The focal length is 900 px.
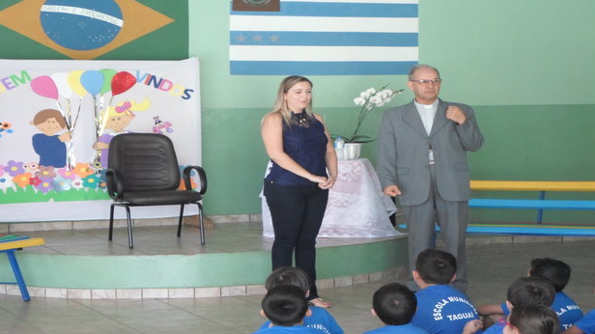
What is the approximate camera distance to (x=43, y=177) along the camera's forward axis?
752cm

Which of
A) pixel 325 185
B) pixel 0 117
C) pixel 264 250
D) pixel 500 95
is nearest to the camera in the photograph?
pixel 325 185

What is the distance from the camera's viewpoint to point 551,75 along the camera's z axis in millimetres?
8887

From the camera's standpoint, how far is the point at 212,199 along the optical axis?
811cm

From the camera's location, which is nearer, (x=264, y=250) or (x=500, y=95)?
(x=264, y=250)

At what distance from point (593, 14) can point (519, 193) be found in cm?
193

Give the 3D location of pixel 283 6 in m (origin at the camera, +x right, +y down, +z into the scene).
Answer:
(-0.13, -1.46, 8.15)

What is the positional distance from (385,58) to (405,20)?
16.4 inches

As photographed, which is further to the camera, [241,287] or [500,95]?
[500,95]

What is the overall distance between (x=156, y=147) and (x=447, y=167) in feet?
9.11

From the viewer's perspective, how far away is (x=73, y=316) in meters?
5.52

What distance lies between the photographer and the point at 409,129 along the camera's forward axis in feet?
18.6

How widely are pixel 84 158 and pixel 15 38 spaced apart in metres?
1.14

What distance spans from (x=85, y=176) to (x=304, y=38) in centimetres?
232

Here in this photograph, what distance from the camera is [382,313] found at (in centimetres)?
340

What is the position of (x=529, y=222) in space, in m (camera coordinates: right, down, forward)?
(2.27, 0.54, 8.77)

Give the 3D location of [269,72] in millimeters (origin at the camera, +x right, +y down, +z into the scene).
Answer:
(-257, -850, 8116)

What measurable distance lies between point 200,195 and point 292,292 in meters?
3.69

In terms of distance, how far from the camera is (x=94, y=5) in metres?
7.62

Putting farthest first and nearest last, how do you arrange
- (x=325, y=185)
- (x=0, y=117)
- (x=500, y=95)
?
(x=500, y=95)
(x=0, y=117)
(x=325, y=185)

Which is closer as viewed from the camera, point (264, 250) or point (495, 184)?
point (264, 250)

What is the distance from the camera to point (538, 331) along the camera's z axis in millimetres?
3119

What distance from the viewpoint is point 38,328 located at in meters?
5.17
